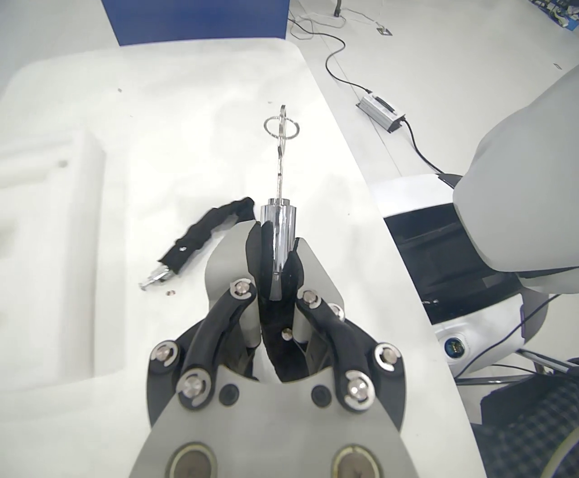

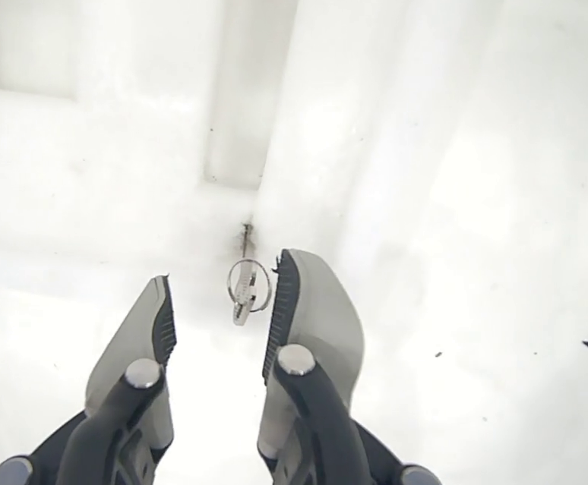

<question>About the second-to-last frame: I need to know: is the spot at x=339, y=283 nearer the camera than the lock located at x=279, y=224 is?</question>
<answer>No.</answer>
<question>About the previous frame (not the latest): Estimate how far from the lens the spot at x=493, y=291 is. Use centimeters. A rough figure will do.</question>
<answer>Approximately 57 cm.</answer>
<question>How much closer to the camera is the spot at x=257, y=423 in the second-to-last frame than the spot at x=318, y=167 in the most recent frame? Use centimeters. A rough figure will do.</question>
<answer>9 cm.</answer>
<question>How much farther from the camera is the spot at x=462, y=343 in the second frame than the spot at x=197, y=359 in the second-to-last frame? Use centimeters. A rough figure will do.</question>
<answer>15 cm.</answer>
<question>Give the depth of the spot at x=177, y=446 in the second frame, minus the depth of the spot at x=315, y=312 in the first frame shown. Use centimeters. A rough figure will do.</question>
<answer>16 cm.</answer>
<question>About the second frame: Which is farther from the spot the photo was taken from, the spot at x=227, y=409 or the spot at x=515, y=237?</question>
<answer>The spot at x=227, y=409.</answer>
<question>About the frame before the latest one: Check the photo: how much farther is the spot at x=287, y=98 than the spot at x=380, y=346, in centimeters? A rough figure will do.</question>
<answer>Approximately 32 cm.</answer>
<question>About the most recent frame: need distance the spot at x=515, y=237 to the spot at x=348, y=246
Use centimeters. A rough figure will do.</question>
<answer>Approximately 9 cm.</answer>
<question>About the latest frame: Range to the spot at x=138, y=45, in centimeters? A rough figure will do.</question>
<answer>Approximately 12 cm.</answer>
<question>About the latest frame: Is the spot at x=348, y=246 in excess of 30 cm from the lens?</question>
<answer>No.</answer>
